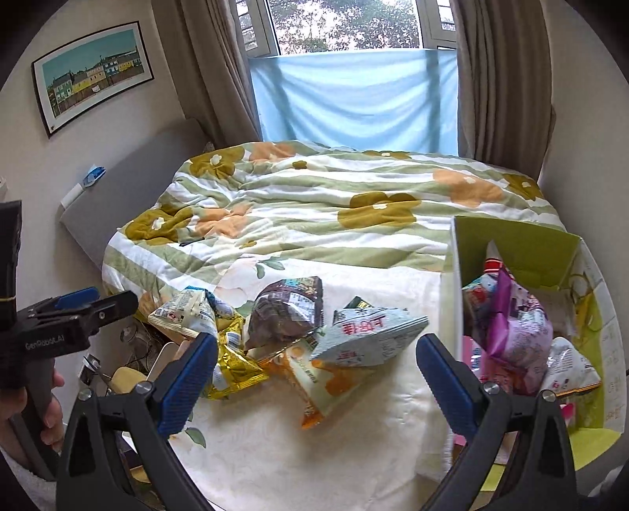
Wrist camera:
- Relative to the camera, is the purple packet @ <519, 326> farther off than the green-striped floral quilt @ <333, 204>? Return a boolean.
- false
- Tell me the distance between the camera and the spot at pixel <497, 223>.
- Approximately 25.7 centimetres.
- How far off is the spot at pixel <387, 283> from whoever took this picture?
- Depth: 36.7 centimetres.
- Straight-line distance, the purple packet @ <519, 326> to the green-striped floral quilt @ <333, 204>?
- About 75.8 centimetres.
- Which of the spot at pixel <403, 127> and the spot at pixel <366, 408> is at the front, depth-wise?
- the spot at pixel <366, 408>
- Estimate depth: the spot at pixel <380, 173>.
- Roughly 91.6 centimetres from the viewpoint.
